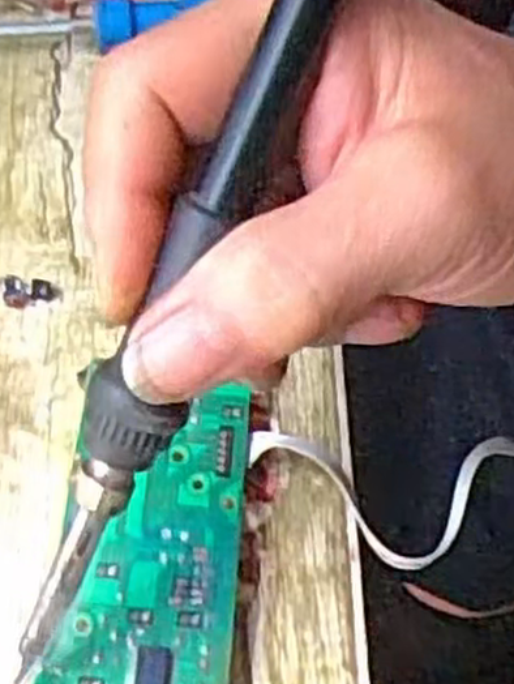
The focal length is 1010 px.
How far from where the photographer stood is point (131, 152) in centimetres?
19.5

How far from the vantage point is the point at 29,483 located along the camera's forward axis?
28.0cm

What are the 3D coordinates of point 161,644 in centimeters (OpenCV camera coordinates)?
(-2.4, 7.3, 24.9)

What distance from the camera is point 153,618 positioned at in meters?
0.25

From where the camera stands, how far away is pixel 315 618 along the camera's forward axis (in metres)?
0.27

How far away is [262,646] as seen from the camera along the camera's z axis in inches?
10.27

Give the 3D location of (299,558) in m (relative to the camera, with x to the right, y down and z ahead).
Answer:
(0.011, 0.058, 0.274)

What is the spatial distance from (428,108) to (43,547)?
0.511ft

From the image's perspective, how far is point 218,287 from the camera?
188mm

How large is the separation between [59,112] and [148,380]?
0.20 m

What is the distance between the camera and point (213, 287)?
18.9 centimetres

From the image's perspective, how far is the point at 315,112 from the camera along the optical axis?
0.20 meters

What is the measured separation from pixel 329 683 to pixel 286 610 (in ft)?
0.07

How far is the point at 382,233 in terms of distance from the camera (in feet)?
0.60

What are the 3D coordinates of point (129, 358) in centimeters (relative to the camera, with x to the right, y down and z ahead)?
(-2.4, 0.3, 19.0)
